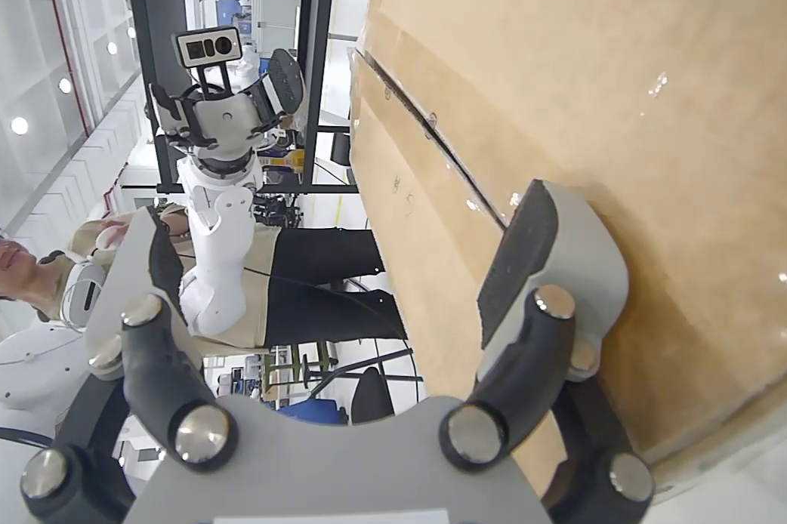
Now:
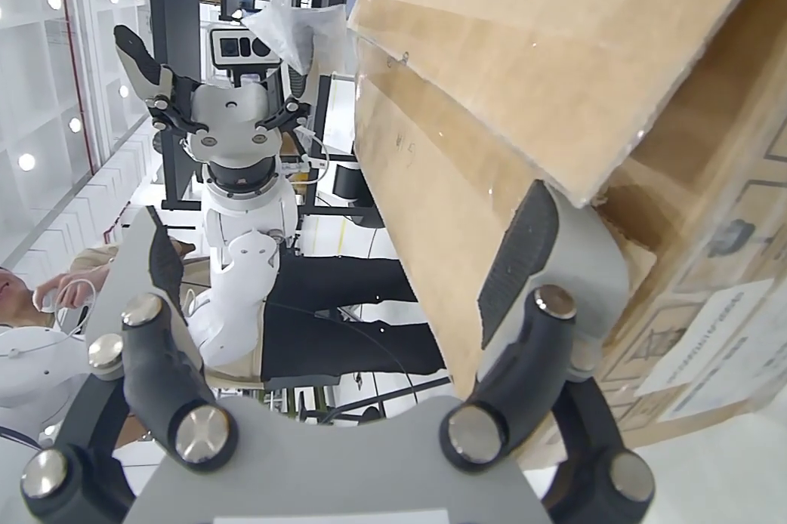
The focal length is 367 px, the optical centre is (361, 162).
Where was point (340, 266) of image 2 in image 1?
[338, 239]
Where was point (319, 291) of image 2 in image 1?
[317, 266]
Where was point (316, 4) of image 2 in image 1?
out of view
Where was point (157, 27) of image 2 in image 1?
[138, 5]
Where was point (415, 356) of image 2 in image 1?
hidden
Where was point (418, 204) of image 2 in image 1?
[421, 265]
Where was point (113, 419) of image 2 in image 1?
on the gripper
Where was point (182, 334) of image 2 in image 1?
on the gripper
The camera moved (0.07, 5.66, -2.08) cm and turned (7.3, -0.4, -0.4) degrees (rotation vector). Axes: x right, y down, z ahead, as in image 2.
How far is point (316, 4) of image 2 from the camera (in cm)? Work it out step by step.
In image 1: out of view, so can't triangulate
Depth ≈ 97.3 cm
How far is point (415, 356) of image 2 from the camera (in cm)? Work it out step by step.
In image 1: hidden, so can't triangulate
Depth ≈ 93.8 cm
